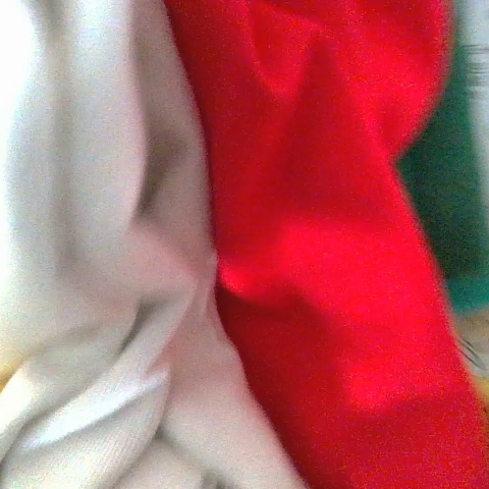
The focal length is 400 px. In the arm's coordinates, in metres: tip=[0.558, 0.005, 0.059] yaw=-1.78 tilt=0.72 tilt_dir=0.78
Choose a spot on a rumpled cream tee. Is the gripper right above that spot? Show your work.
Rumpled cream tee: pixel (61, 204)
Spot straight below the gripper: (241, 395)
Error right in the picture ~ -0.012 m
Error up in the picture ~ 0.046 m
Picture right, in the arm's axes = (cos(yaw), sin(yaw)) = (cos(-1.78), sin(-1.78)) = (-0.208, -0.978)
Picture up, in the arm's axes = (-sin(yaw), cos(yaw)) = (0.978, -0.208)
Move = error right * picture right + error up * picture up = -0.012 * (-0.208, -0.978) + 0.046 * (0.978, -0.208) = (0.047, 0.002) m
Goal = tip + move = (0.558, 0.005) + (0.047, 0.002) = (0.605, 0.007) m
Distance to move = sqrt(0.047**2 + 0.002**2) = 0.047 m
Lined up (within 0.02 m)? 0.047 >= 0.02, so no
